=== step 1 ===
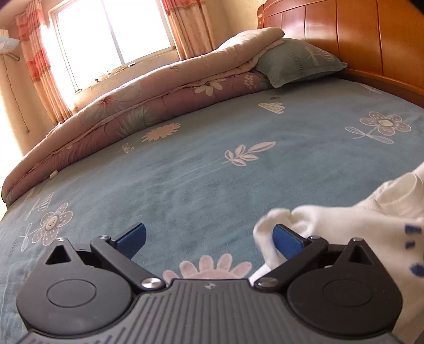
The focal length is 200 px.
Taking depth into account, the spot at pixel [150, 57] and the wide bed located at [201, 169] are 219.6 centimeters apart.
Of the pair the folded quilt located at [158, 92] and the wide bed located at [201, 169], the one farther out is the folded quilt.
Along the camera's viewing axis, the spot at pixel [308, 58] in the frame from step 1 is 66.7 centimeters out.
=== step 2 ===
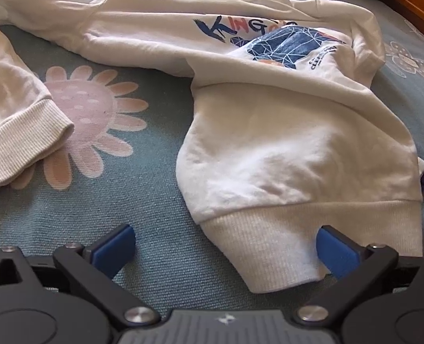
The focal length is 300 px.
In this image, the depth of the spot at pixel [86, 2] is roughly 26.8 centimeters.
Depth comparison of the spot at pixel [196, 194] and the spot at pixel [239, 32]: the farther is the spot at pixel [239, 32].
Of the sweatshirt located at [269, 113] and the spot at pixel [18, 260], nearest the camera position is the spot at pixel [18, 260].
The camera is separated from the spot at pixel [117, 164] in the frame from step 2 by 18.4 centimeters.
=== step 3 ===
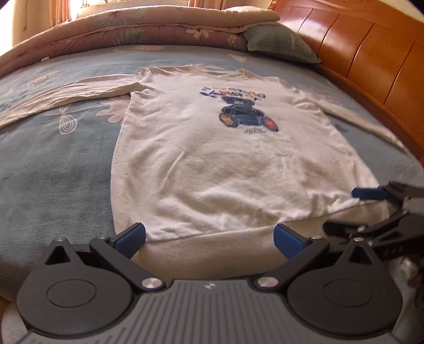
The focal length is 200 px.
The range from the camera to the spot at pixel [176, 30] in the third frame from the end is 173.3 centimeters.
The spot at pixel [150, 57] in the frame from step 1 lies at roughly 195.1 centimeters from the camera.
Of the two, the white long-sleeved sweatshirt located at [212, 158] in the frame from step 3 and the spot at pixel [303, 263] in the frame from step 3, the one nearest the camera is the spot at pixel [303, 263] in the frame from step 3.
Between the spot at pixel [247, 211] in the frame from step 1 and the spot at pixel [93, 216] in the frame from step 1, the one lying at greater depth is the spot at pixel [93, 216] in the frame from step 1.
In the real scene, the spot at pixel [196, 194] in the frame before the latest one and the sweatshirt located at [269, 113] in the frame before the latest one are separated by 8.2 centimeters, point to point.
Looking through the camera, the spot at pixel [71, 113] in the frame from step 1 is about 180.7 centimeters away.
